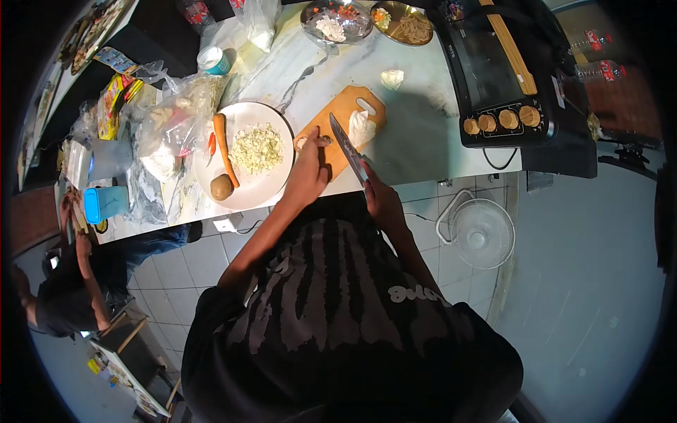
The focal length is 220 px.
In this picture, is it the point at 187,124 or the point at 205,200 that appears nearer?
the point at 187,124

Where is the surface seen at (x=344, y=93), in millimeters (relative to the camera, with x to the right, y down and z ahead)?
(7, -296, 455)

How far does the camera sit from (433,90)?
0.494 m

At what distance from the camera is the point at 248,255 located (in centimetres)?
40.0

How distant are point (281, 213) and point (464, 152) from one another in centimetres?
52.3

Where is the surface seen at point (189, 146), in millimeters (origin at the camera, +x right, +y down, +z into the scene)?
(-326, -155, 363)

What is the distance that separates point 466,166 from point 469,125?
13.9cm

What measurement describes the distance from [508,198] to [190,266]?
285.5 centimetres

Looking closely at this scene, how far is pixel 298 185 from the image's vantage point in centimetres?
42.3

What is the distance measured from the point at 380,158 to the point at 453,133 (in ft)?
0.795

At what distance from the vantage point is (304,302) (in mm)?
224

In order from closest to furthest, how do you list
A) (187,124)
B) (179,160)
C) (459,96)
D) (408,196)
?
1. (187,124)
2. (179,160)
3. (459,96)
4. (408,196)

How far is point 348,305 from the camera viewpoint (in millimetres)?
233

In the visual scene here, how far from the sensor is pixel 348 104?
1.522ft

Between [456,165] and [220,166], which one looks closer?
[220,166]

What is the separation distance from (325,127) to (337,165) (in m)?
0.094

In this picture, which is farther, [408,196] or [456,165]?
[408,196]

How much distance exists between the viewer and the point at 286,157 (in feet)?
1.544

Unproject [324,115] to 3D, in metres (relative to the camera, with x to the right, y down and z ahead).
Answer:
(-0.039, -0.237, 0.464)

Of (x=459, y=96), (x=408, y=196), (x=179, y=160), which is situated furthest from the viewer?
(x=408, y=196)

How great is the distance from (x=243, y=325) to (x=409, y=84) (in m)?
0.631

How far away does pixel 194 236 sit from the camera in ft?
3.874

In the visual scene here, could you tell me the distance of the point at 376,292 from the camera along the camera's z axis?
253 millimetres
